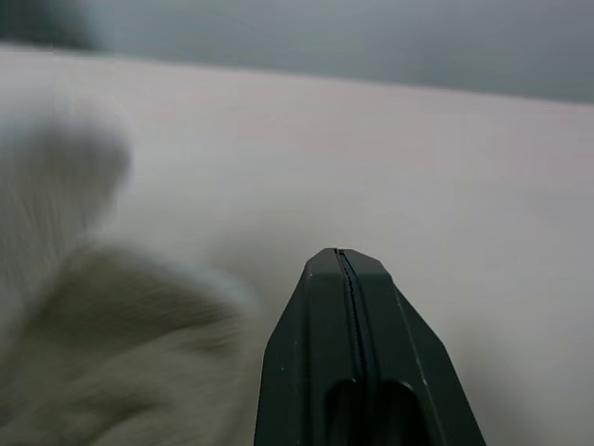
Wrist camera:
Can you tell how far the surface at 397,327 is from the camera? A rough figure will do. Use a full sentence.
Along the camera's viewing axis, the surface at 397,327 is 0.07 m out.
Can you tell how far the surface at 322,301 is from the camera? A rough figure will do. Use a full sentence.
Along the camera's viewing axis, the surface at 322,301 is 0.07 m out.
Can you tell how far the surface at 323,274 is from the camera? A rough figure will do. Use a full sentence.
Along the camera's viewing axis, the surface at 323,274 is 0.07 m out.
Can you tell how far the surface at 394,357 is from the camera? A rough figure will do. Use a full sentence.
Along the camera's viewing axis, the surface at 394,357 is 0.06 m out.
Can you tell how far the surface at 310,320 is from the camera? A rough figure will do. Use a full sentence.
Along the camera's viewing axis, the surface at 310,320 is 0.06 m out.
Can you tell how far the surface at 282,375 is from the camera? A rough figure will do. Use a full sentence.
Along the camera's viewing axis, the surface at 282,375 is 0.06 m out.
